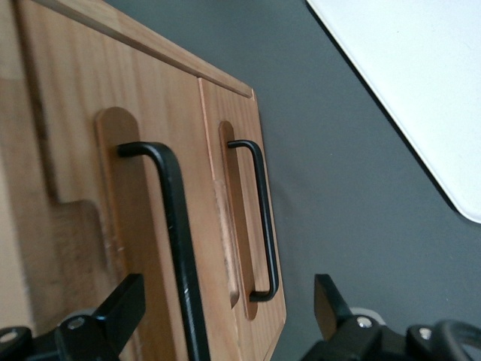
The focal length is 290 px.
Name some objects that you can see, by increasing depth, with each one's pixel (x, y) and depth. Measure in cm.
wooden cabinet: [73, 228], 13.0 cm
white board: [421, 59], 33.5 cm

